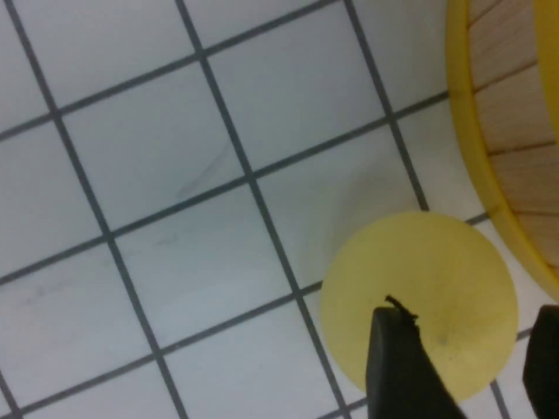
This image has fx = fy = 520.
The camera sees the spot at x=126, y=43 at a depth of 0.161 metres.
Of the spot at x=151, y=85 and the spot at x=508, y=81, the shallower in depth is the spot at x=508, y=81.
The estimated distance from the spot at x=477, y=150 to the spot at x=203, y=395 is 0.113 metres.
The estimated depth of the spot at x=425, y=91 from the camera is 0.167 metres.
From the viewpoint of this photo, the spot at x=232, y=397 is 0.167 metres away.
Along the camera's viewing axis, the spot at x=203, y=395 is 0.166 metres out.
